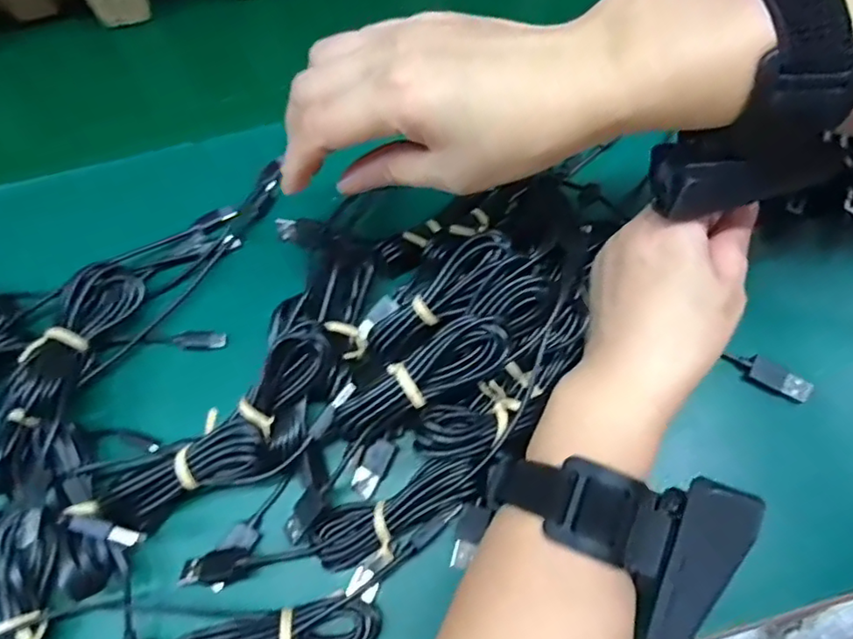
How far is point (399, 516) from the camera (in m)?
0.269
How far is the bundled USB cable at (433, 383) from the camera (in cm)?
27.3
